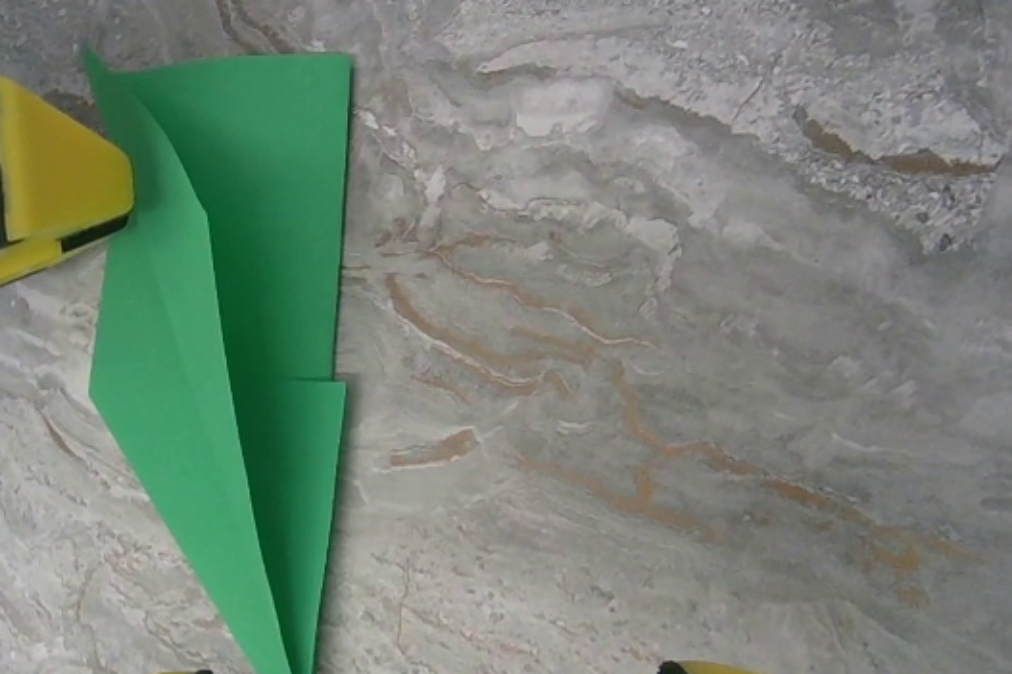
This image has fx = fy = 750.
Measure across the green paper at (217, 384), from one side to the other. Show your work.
Real span ≈ 16.5 cm
Edges: (217, 60), (217, 605)
Span in the image = 605 − 60 = 545 px
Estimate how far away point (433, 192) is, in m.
0.202
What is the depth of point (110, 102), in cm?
21.7
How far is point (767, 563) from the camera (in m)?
0.156
